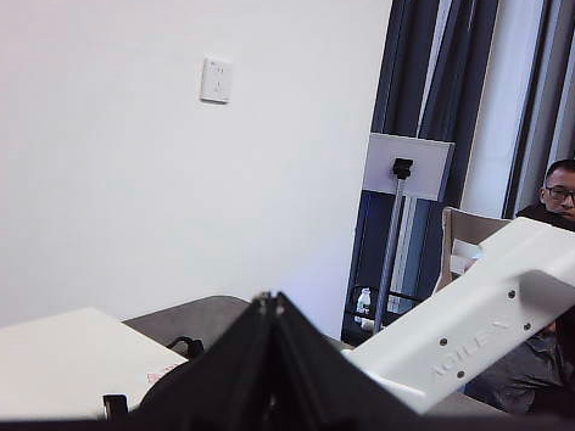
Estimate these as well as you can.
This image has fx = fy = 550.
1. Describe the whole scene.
The view looks past a dark, blurry gripper into a room with a plain white wall and dark curtains. A white robot arm part reaches in from the right, and a flat white surface is at the lower left. Behind the arm, a screen stands on a pole and a person with glasses sits at the right edge.
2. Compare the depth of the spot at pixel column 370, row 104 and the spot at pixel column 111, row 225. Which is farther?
the spot at pixel column 370, row 104
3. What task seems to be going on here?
No clear task is under way; the gripper is not visibly holding anything.
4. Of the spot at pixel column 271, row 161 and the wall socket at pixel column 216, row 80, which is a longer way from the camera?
the spot at pixel column 271, row 161
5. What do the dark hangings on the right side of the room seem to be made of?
Fabric
